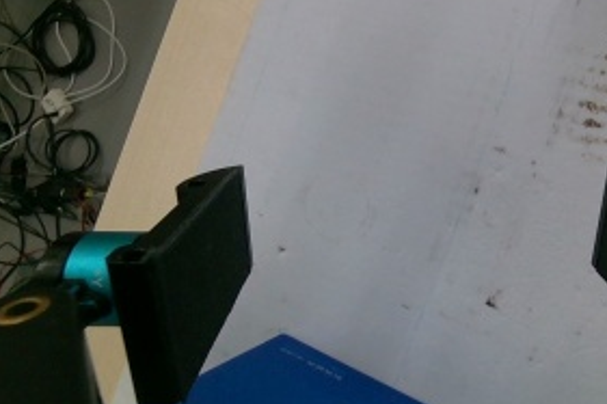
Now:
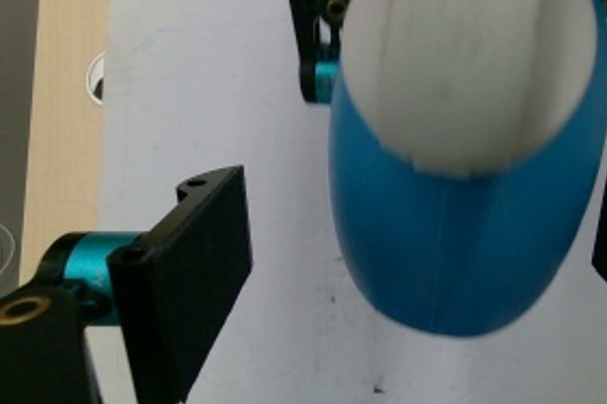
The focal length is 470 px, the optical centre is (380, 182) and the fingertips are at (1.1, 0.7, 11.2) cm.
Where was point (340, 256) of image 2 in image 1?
[501, 146]
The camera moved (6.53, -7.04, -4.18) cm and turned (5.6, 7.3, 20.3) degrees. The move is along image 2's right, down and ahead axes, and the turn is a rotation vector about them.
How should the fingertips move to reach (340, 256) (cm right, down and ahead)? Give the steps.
Same point in image 1: (501, 146)
Lens distortion: small
With the camera's turn undone = (501, 146) rotated by (-5.6, -7.3, -20.3) degrees = (428, 163)
Parallax in y = 163 - 256 = -93 px
Pixels from centre = 163 - 182 = -19 px
Depth = (focal length × move down - pixels from centre × move ahead) / parallax = (470 × (-7.04) - (-19) × (-4.18)) / (-93) = (-3308.8 - 79.42) / (-93) = -3388.22 / (-93) = 36.4 cm
Right of the camera = (x - centre x) × depth / focal length = (340 - 380) × 36.4 / 470 = -3.1 cm
Down from the camera = (y - centre y) × depth / focal length = (256 - 182) × 36.4 / 470 = 5.7 cm
Offset = (right, down, depth) - fingertips = (-3.1, 5.7, 36.4) - (1.1, 0.7, 11.2) = (-4.2, 5.0, 25.2) cm
Between the fingers? no
